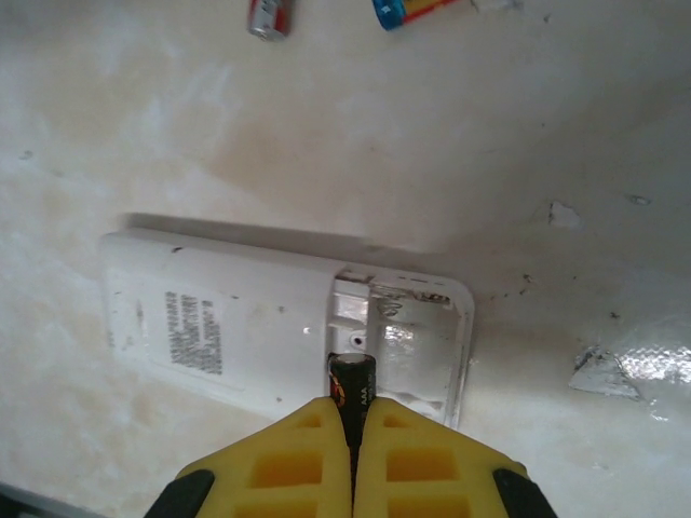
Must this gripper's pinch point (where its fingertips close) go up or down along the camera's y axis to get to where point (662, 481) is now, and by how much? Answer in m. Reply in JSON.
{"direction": "down", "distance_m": 0.021}

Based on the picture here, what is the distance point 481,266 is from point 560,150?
3.4cm

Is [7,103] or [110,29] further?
[7,103]

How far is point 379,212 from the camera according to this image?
0.12 m

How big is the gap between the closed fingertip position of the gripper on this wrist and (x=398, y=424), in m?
0.02

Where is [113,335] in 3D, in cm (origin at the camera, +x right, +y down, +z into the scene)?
(-8.2, 2.5, 14.8)

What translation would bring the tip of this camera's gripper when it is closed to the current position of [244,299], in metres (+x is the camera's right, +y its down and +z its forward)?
(-0.030, -0.025, 0.031)

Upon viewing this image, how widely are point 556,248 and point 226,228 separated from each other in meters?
0.10

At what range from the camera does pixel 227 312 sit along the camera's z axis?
0.13 meters

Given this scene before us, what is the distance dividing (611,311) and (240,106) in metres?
0.12

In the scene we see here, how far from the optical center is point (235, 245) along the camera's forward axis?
0.444 ft

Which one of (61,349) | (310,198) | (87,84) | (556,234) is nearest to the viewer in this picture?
(556,234)

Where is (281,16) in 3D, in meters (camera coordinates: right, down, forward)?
(-0.018, -0.068, 0.115)

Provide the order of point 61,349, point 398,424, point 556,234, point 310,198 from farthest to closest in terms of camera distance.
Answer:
point 61,349 → point 310,198 → point 556,234 → point 398,424

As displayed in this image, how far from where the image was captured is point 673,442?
106mm

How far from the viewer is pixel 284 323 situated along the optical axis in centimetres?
12.1

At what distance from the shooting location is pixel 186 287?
0.431 feet

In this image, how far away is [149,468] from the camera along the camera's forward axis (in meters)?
0.19

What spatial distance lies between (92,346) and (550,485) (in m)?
0.18

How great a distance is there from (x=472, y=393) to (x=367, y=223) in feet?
0.19

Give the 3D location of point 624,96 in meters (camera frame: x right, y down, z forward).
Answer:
(0.062, -0.037, 0.093)

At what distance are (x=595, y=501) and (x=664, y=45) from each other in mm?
115

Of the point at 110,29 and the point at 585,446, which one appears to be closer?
the point at 585,446

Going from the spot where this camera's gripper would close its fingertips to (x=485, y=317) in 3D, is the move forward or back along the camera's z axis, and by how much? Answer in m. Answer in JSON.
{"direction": "forward", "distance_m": 0.023}

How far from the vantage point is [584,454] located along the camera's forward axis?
0.12 metres

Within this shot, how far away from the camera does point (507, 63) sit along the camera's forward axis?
0.329 feet

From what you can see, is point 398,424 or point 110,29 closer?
point 398,424
